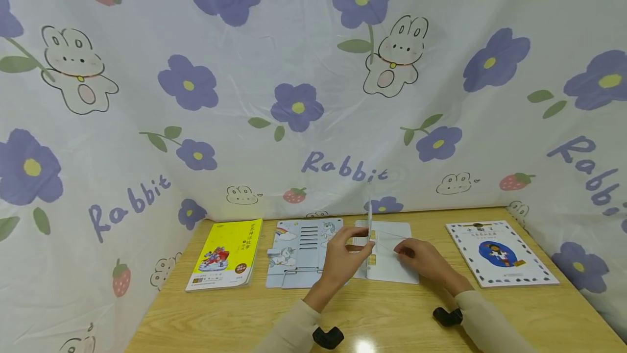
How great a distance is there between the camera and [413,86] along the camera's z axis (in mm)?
503

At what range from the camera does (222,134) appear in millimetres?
574

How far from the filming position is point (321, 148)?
1.985 ft

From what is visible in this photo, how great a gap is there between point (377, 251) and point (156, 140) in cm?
65.2

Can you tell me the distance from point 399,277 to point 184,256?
60.7 centimetres

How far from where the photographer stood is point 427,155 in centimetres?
61.1

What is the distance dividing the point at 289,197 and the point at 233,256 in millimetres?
239

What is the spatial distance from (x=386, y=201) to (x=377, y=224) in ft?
0.273

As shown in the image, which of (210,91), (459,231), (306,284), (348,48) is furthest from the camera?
(459,231)

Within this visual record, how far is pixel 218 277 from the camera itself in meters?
0.627

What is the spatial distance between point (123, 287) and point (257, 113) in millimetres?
512

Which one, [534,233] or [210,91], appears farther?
[534,233]

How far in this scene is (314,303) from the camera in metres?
0.429

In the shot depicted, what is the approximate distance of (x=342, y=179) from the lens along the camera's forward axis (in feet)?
2.205

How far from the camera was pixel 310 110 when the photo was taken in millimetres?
525

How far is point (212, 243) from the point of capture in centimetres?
72.7

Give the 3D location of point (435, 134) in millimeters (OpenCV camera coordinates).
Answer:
(272, -110, 573)

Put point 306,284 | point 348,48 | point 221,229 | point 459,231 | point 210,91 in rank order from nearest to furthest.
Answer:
point 348,48 → point 210,91 → point 306,284 → point 459,231 → point 221,229

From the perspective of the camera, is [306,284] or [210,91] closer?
[210,91]

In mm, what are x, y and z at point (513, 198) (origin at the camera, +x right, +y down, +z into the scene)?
(558, 70, 699)

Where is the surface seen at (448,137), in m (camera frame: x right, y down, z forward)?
(0.308, -0.104, 0.580)

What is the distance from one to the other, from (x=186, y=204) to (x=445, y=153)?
753 mm

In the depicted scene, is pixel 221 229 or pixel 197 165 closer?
pixel 197 165
